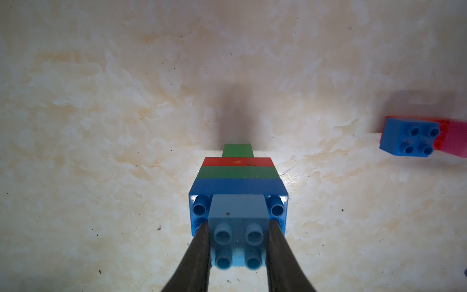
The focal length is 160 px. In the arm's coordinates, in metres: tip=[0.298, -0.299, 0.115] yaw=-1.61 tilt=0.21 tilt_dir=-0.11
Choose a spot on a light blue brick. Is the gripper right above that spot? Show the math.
Light blue brick: pixel (238, 212)
Where the gripper would land: (234, 234)
Offset right in the image ≈ 0.002 m
Offset up in the image ≈ 0.017 m
Image right, in the arm's axes = (cos(yaw), sin(yaw)) = (cos(-1.61), sin(-1.61)) = (-0.039, -0.999)
Image up, in the arm's axes = (-sin(yaw), cos(yaw)) = (0.999, -0.039)
Move = offset right · image right + offset up · image up = 0.002 · (-0.039, -0.999) + 0.017 · (0.999, -0.039) = (0.017, -0.003) m
Target = tip + move = (0.298, -0.299) + (0.017, -0.003) = (0.315, -0.302) m
Distance to move = √(0.017² + (-0.003)²) = 0.017 m
Lined up (within 0.02 m)? 0.017 < 0.02, so yes
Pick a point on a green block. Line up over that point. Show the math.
Green block: pixel (238, 174)
Where the gripper would land: (234, 234)
Offset right in the image ≈ 0.004 m
Offset up in the image ≈ 0.018 m
Image right, in the arm's axes = (cos(yaw), sin(yaw)) = (cos(-1.61), sin(-1.61)) = (-0.039, -0.999)
Image up, in the arm's axes = (-sin(yaw), cos(yaw)) = (0.999, -0.039)
Move = offset right · image right + offset up · image up = 0.004 · (-0.039, -0.999) + 0.018 · (0.999, -0.039) = (0.018, -0.005) m
Target = tip + move = (0.298, -0.299) + (0.018, -0.005) = (0.316, -0.304) m
Distance to move = √(0.018² + (-0.005)²) = 0.019 m
Lined up to begin with (within 0.02 m)? 0.019 < 0.02, so yes
